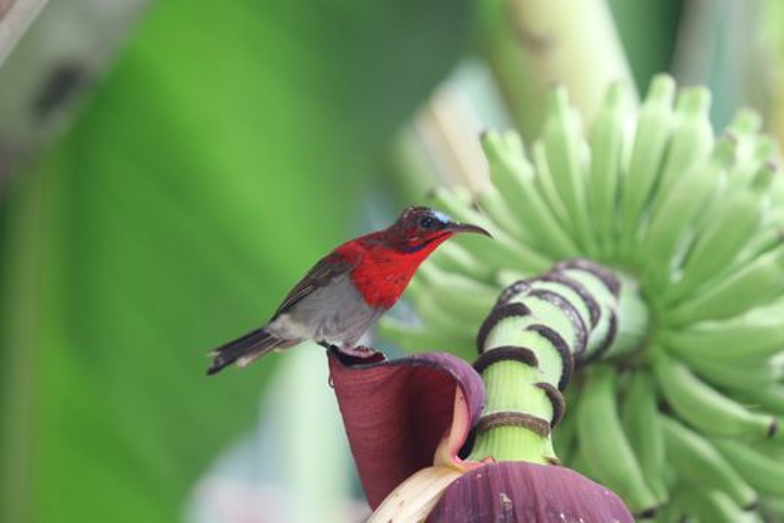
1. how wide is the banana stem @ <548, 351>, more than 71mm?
no
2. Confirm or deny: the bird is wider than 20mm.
yes
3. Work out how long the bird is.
Roughly 101mm.
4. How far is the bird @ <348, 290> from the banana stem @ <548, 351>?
Straight line: 85mm.
